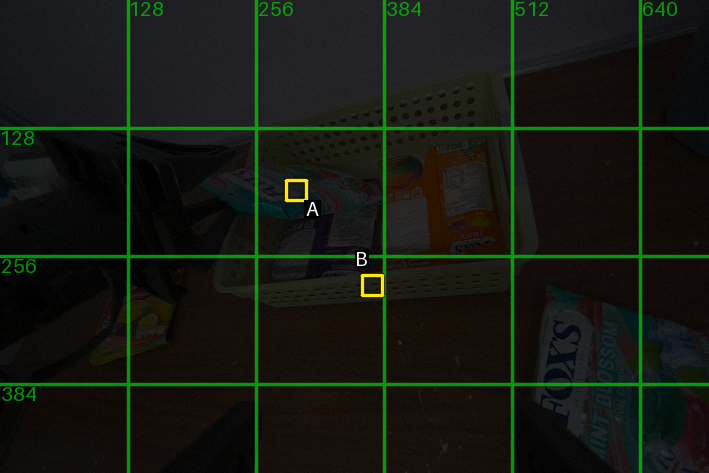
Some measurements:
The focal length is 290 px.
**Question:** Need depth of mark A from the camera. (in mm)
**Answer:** Roughly 311 mm.

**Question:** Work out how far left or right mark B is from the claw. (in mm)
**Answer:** Right: 2 mm.

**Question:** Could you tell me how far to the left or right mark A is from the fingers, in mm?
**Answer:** Left: 80 mm.

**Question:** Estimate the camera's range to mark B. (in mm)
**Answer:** Roughly 266 mm.

